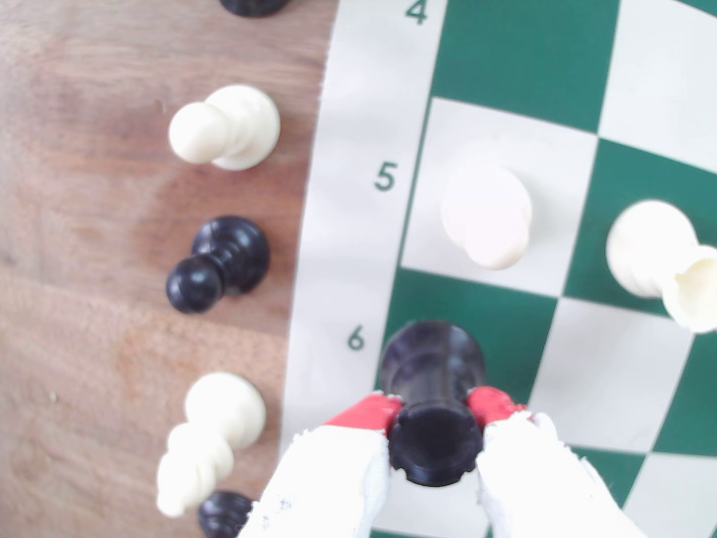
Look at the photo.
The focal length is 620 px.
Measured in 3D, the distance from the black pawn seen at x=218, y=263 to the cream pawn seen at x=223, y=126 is 2.8 centimeters.
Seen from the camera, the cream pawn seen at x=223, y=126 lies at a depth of 10.8 centimeters.
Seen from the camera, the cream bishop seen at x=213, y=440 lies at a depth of 12.8 centimeters.
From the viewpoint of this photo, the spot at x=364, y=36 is 12.3 centimeters away.
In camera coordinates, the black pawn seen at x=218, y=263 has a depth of 12.0 centimeters.
